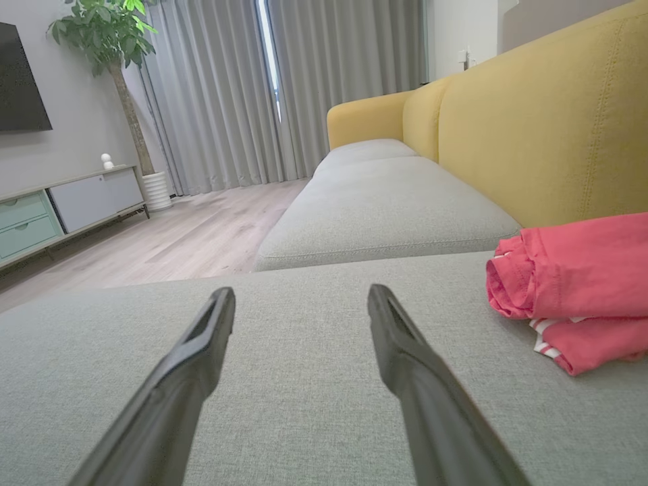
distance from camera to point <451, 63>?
2.37 m
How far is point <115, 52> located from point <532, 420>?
3.68 m
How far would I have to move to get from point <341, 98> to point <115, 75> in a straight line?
2.08 m
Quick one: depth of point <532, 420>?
0.21 m
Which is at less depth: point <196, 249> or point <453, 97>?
Point <453, 97>
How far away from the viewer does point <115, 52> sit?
2.80 m
